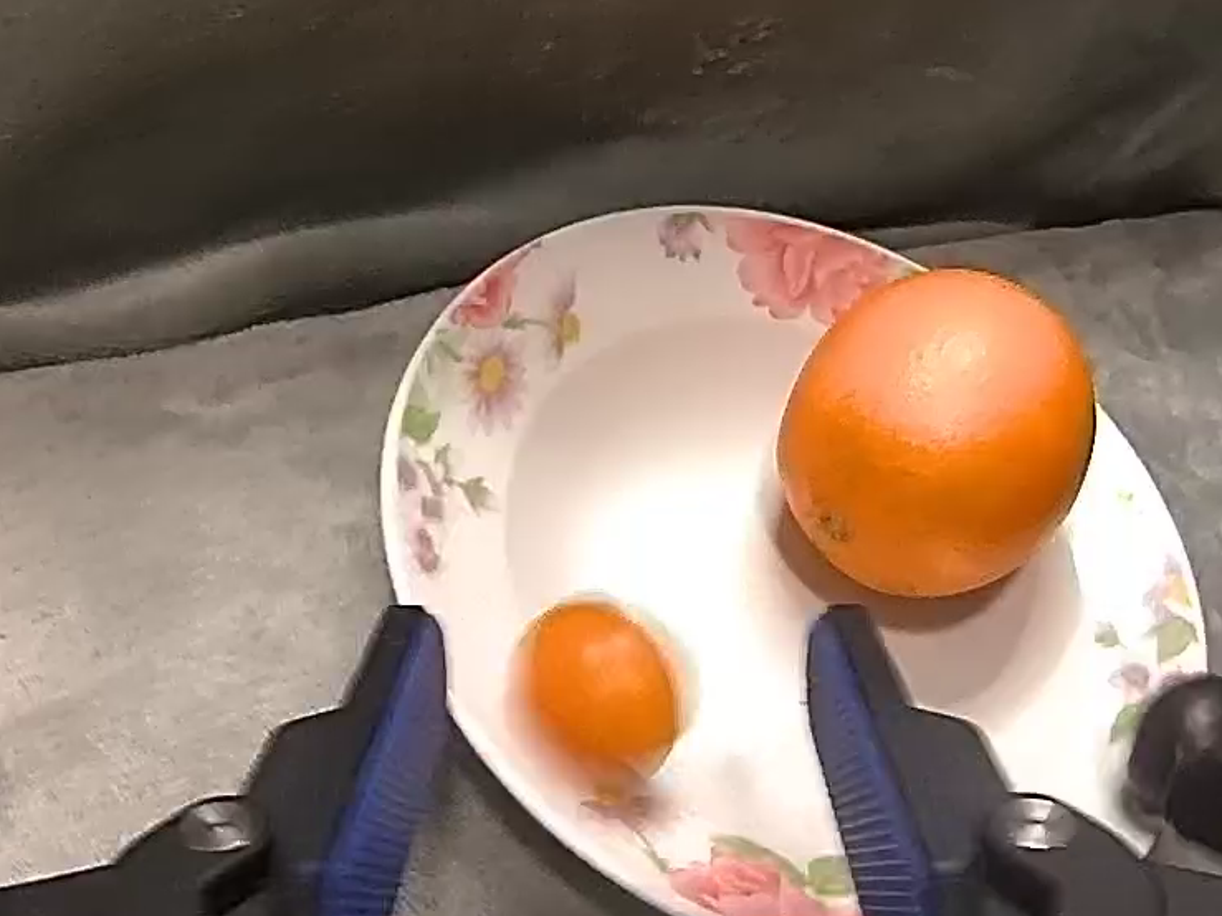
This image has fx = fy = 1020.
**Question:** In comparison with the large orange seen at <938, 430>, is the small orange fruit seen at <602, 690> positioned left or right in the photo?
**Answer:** left

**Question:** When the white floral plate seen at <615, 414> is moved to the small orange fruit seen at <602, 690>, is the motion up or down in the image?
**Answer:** down

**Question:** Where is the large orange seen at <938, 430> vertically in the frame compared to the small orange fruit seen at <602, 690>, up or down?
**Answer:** up

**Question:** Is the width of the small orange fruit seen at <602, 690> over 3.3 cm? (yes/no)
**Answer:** no

